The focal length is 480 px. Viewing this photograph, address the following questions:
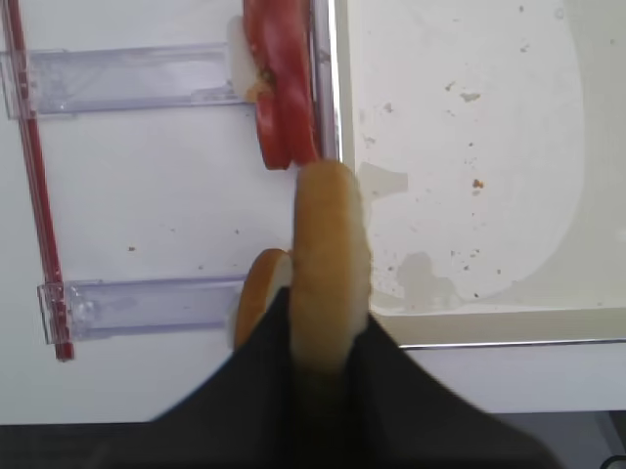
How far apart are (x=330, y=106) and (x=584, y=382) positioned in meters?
0.236

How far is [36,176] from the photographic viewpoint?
0.293m

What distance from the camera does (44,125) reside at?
0.943 ft

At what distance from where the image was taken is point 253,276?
229 millimetres

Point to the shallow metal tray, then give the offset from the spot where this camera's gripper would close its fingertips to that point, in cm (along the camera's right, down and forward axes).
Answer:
(469, 329), offset (9.2, 4.3, 16.7)

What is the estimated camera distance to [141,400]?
32.0 centimetres

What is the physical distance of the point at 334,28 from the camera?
269 mm

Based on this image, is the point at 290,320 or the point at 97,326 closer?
the point at 290,320

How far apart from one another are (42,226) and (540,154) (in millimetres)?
302

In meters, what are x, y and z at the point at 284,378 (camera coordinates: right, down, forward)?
(-0.005, 0.028, 0.080)

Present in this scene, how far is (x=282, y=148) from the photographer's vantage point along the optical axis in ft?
0.748

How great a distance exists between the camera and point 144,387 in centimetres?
31.8

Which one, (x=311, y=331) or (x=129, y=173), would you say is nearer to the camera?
(x=311, y=331)

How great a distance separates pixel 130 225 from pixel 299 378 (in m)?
0.235

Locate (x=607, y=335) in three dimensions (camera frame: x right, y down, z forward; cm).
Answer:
(17.0, 7.2, 28.0)

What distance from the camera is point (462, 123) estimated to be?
277 millimetres

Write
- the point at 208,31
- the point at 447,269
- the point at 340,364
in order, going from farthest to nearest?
the point at 447,269, the point at 208,31, the point at 340,364

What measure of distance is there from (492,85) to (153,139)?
19.9 cm
